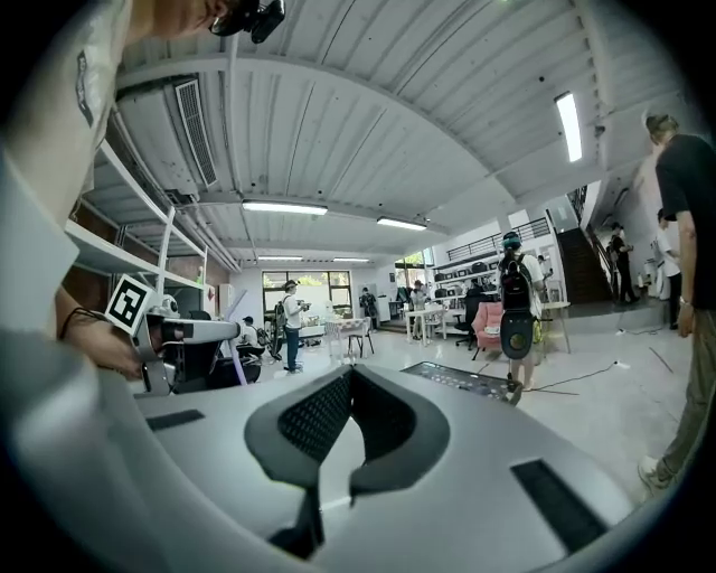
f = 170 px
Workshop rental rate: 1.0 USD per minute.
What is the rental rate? The rental rate is 1.0 USD per minute.
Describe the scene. This is a wide fisheye view of a bright, white room with a ribbed ceiling, long light fixtures and a staircase on the right. Several people are standing around the room, among tables, chairs and shelves. A gripper with dark, textured fingers is in the foreground.
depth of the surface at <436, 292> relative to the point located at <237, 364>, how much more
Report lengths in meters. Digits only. 4.0
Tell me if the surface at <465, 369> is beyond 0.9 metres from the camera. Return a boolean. True
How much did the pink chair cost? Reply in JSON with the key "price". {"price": "can't tell from the photo"}
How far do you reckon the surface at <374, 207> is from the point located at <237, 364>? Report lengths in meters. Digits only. 3.3
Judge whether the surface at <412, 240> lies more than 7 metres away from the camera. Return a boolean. False
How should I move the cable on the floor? Check what it's connected to, then lift it gently without yanking on it.
